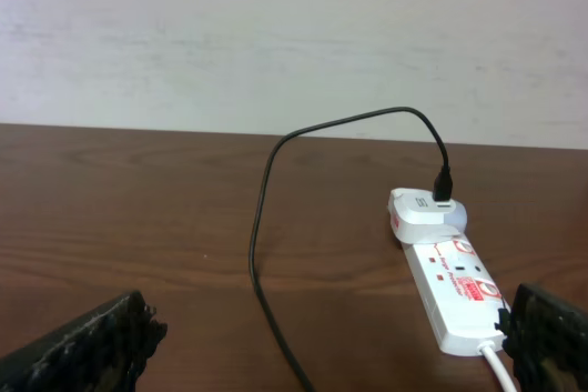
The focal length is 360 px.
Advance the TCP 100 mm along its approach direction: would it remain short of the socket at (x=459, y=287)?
Yes
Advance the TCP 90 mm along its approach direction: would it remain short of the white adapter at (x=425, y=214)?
Yes
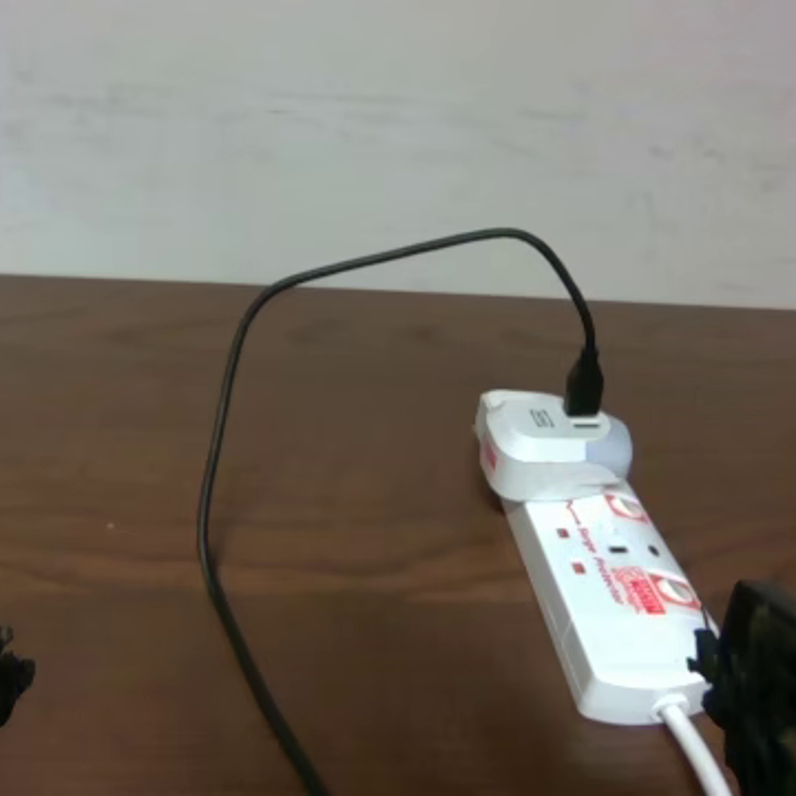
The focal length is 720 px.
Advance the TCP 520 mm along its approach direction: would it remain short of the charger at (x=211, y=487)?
No
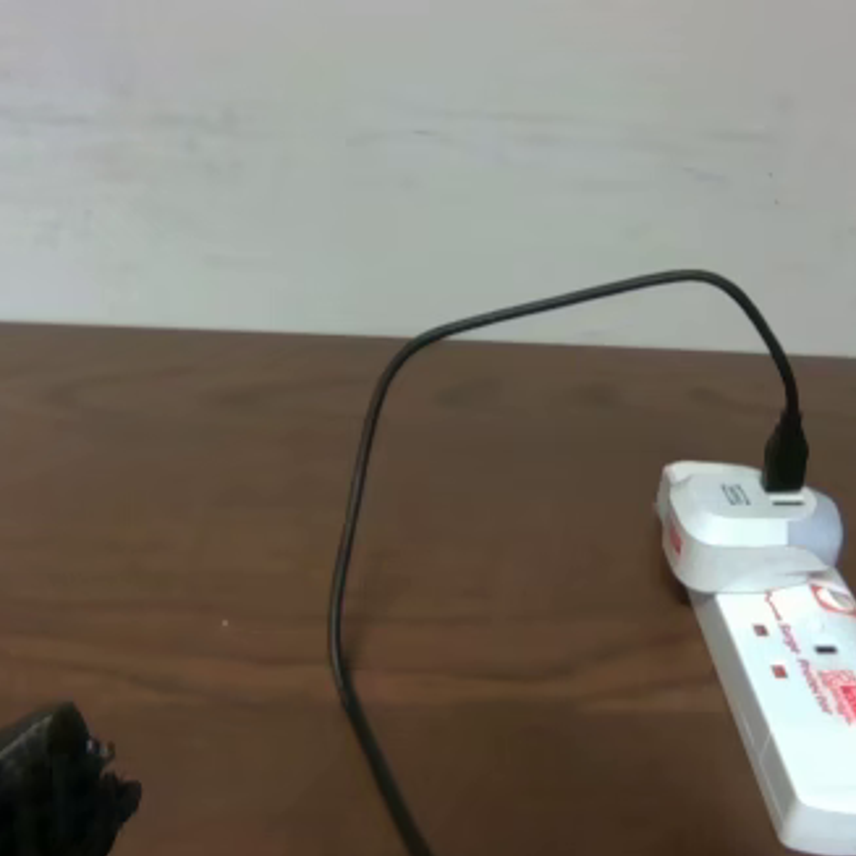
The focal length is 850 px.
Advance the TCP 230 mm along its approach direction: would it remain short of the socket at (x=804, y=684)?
No
